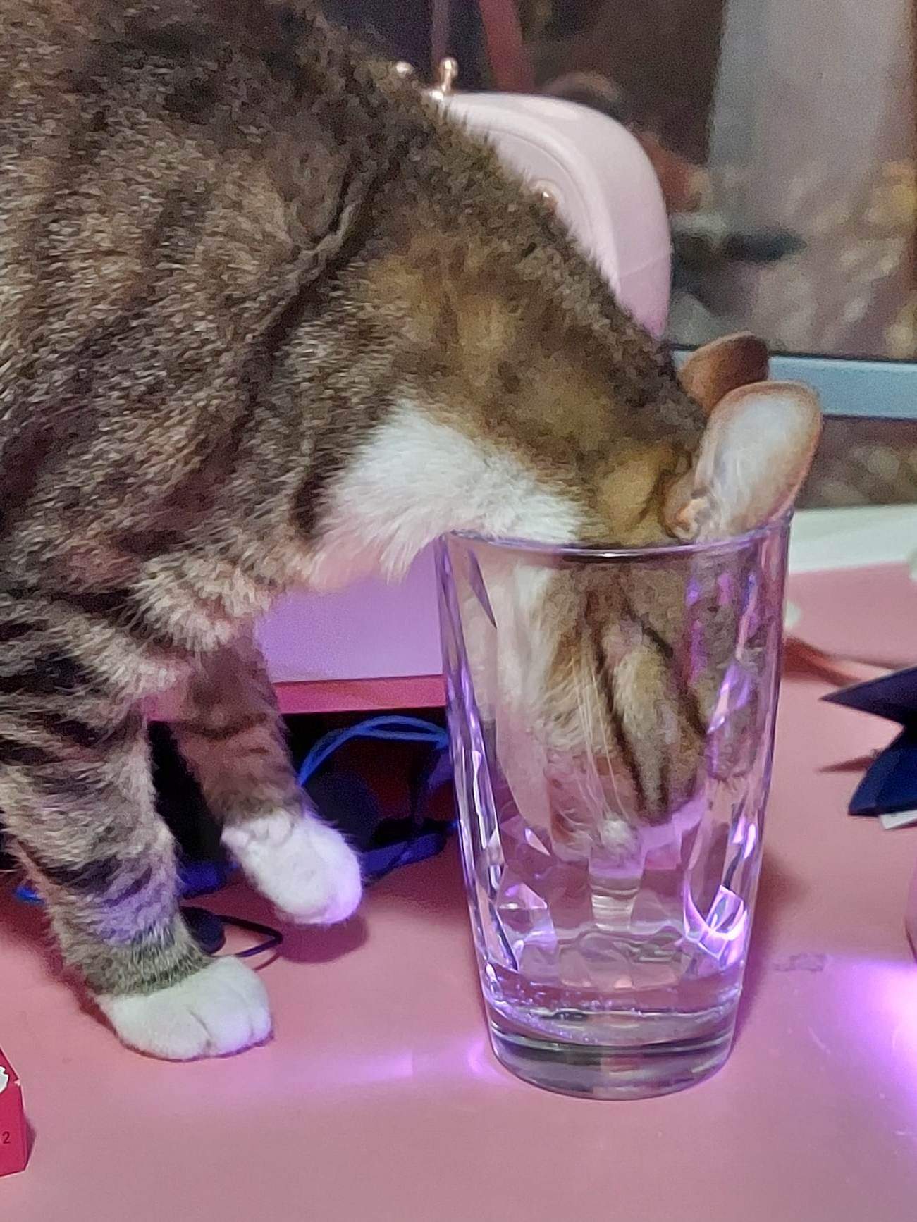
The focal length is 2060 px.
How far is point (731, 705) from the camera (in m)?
0.501
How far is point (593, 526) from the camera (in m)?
0.497
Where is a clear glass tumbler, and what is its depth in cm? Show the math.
Location: (614, 793)
Endpoints: (609, 1096), (619, 549)
Apparent span = √((619 − 609)² + (1096 − 549)²) = 547 px
True span ≈ 13.6 cm
Distance = focal length × true span ÷ apparent span = 2060 × 13.6 ÷ 547 = 51.2 cm
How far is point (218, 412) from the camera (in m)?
0.499
